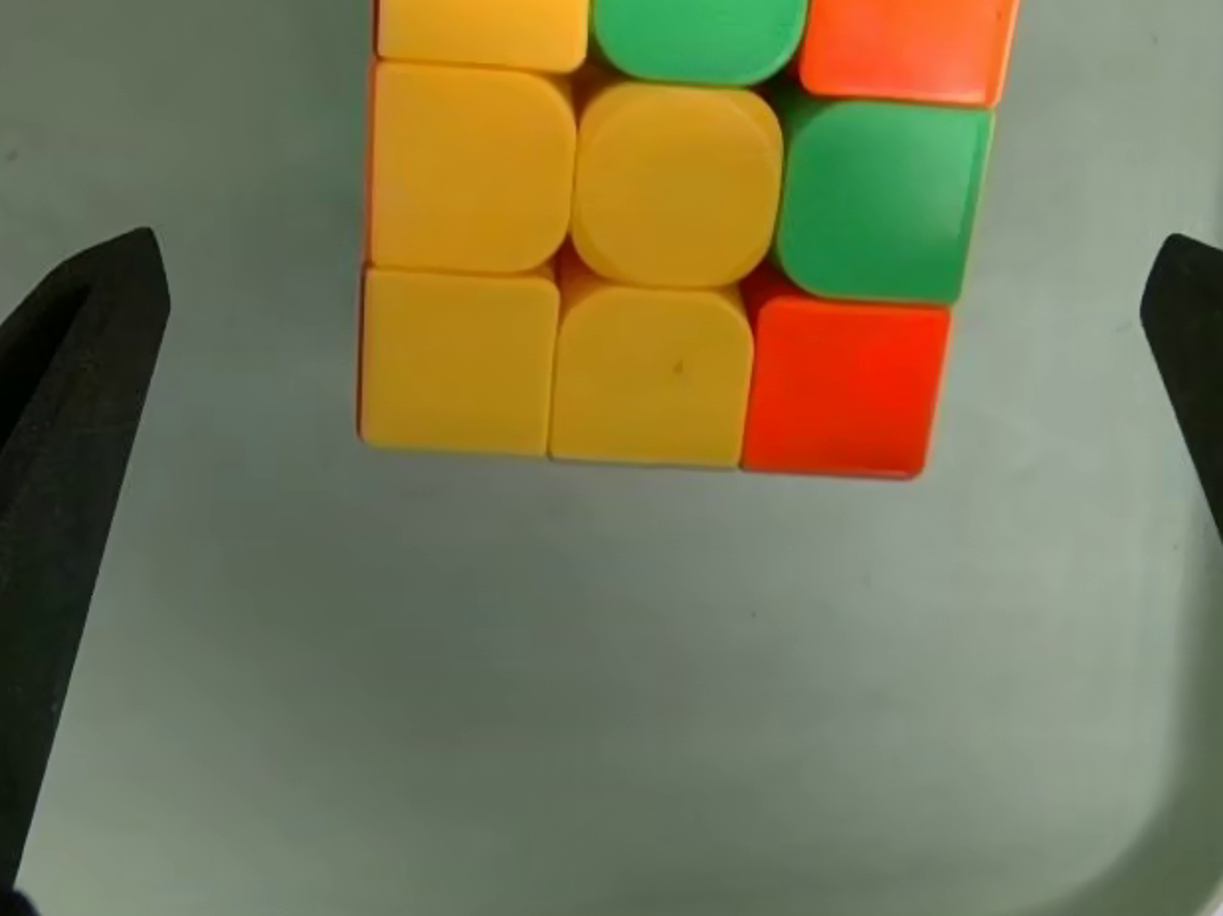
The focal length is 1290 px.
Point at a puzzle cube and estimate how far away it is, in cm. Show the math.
Location: (693, 42)
Endpoints: (370, 139), (984, 180)
Size in the image = √((984 - 370)² + (180 - 139)²) = 615 px
Actual size ≈ 5.5 cm
Distance = focal length · actual size / size in the image = 1290 · 5.5 / 615 = 11.5 cm
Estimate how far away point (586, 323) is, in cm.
11.8
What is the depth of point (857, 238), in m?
0.116
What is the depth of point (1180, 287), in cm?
11.2
